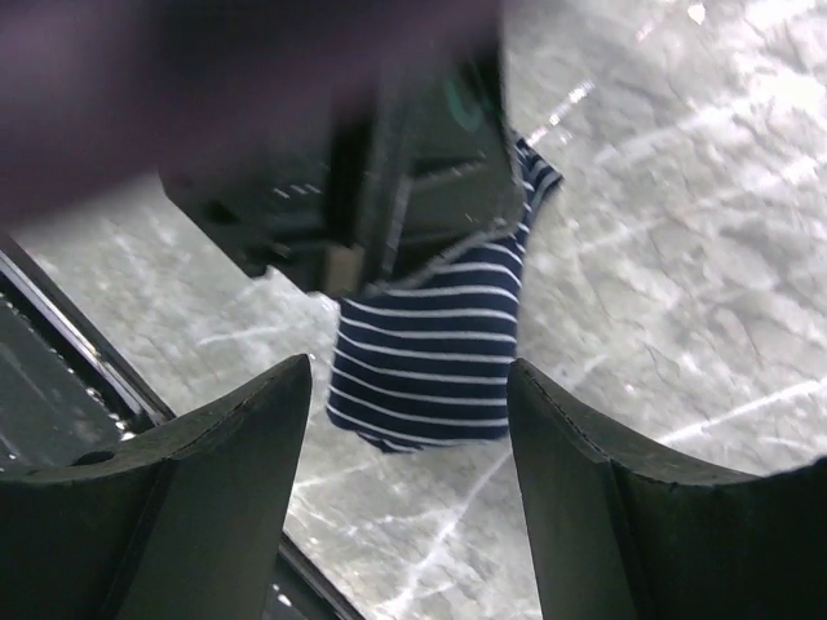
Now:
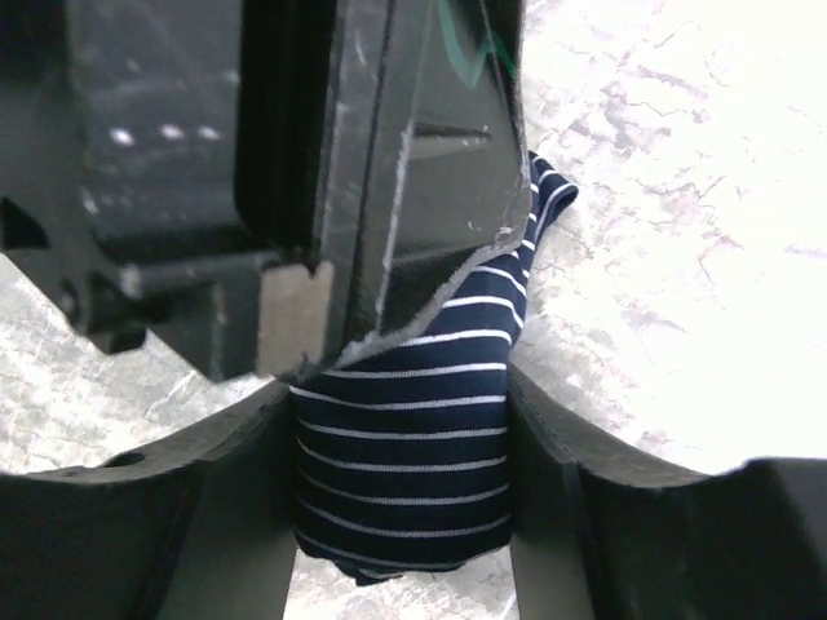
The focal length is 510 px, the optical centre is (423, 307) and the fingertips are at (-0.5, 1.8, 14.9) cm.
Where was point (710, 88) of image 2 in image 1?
[668, 97]
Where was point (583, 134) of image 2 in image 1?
[567, 130]
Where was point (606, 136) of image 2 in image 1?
[585, 132]
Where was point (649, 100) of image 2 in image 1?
[619, 105]
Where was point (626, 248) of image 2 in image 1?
[591, 220]
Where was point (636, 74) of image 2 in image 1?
[611, 85]
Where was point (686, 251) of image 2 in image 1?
[639, 225]
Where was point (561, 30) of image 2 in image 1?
[555, 47]
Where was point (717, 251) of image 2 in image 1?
[665, 226]
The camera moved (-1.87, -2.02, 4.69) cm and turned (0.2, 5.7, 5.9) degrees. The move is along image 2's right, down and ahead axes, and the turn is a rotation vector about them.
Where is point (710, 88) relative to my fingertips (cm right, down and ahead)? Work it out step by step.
Match in image 1: (668, 97)
Lens distortion: small
With the camera's turn undone = (668, 97) rotated by (-0.2, -5.7, -5.9) degrees = (587, 87)
Shift in x = 587 − 710 = -123 px
Pixels from centre = 587 − 423 = 164 px
Depth = (focal length × move right − pixels from centre × move ahead) ÷ shift = (510 × (-1.87) − 164 × 4.69) ÷ (-123) = (-953.7 − 769.16) ÷ (-123) = -1722.86 ÷ (-123) = 14.0 cm
Right of the camera ≈ 8.0 cm
Down from the camera ≈ -6.1 cm
Offset = (right, down, depth) − fingertips = (8.0, -6.1, 14.0) − (-0.5, 1.8, 14.9) = (8.5, -7.9, -0.9) cm
If I closed now, would that point be between the fingertips? no
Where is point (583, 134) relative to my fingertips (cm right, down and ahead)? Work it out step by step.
Match in image 1: (567, 130)
Lens distortion: small
With the camera's turn undone = (567, 130) rotated by (-0.2, -5.7, -5.9) degrees = (495, 125)
Shift in x = 495 − 583 = -88 px
Pixels from centre = 495 − 423 = 72 px
Depth = (focal length × move right − pixels from centre × move ahead) ÷ shift = (510 × (-1.87) − 72 × 4.69) ÷ (-88) = (-953.7 − 337.68) ÷ (-88) = -1291.38 ÷ (-88) = 14.7 cm
Right of the camera = (x − centre x) × depth ÷ focal length = (583 − 423) × 14.7 ÷ 510 = 4.6 cm
Down from the camera = (y − centre y) × depth ÷ focal length = (134 − 307) × 14.7 ÷ 510 = -5.0 cm
Offset = (right, down, depth) − fingertips = (4.6, -5.0, 14.7) − (-0.5, 1.8, 14.9) = (5.1, -6.8, -0.2) cm
If I closed now, would that point be between the fingertips? no
